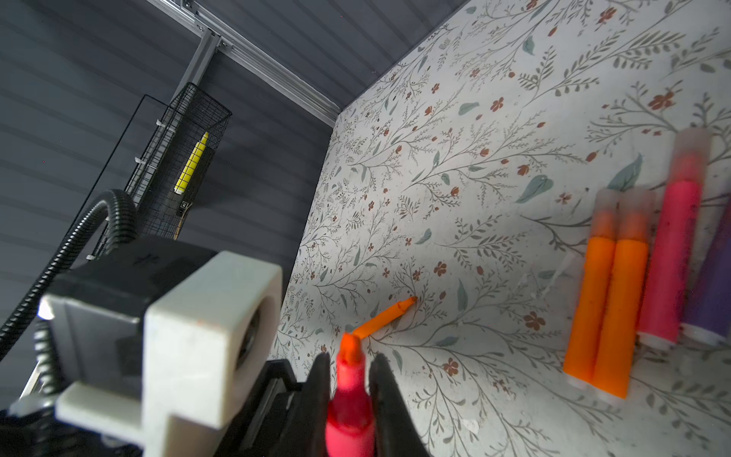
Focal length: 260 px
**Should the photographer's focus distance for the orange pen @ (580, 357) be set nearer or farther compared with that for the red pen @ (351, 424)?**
farther

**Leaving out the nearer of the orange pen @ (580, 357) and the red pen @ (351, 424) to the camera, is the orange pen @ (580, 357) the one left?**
yes

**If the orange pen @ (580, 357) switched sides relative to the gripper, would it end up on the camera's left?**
yes

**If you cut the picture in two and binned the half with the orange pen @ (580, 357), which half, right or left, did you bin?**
right

